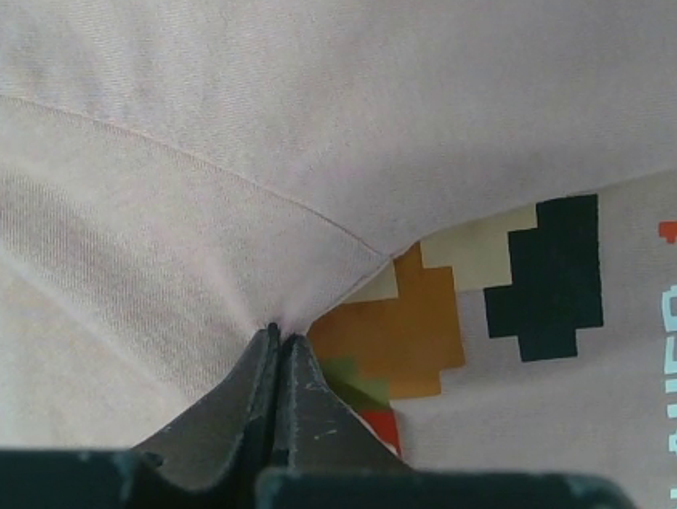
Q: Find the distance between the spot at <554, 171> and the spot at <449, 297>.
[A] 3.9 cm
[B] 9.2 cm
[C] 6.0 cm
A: A
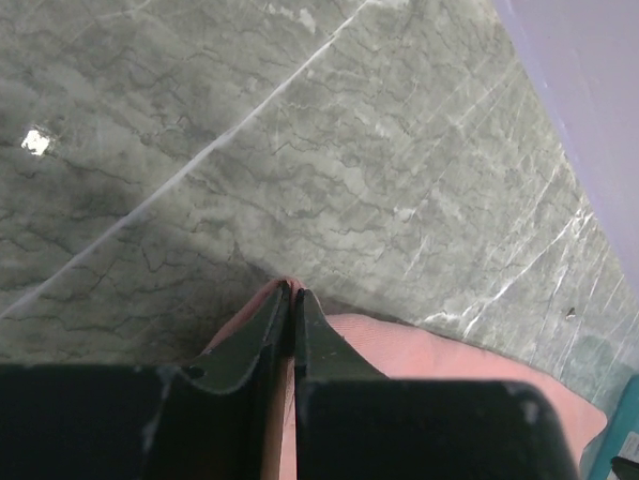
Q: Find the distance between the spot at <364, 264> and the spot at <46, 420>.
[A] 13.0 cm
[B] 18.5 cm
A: B
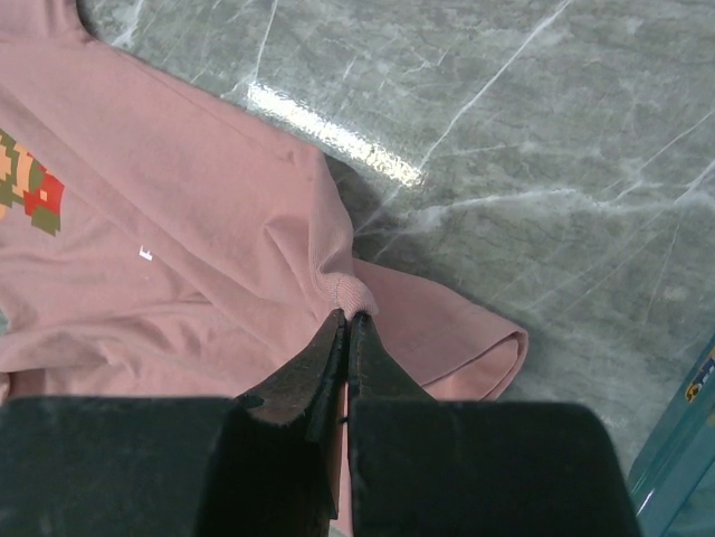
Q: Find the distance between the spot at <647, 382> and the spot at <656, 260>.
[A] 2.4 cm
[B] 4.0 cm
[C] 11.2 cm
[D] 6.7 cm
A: D
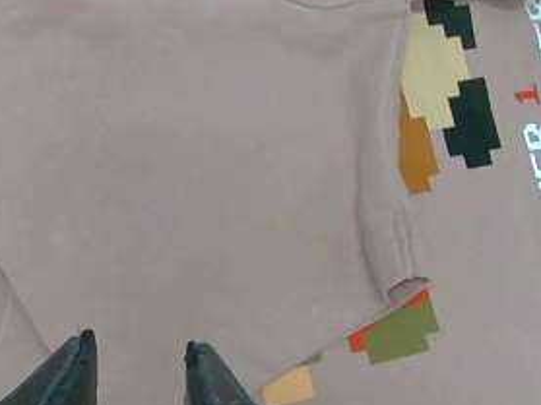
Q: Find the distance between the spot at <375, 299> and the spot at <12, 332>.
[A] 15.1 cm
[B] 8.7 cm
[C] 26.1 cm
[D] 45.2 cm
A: A
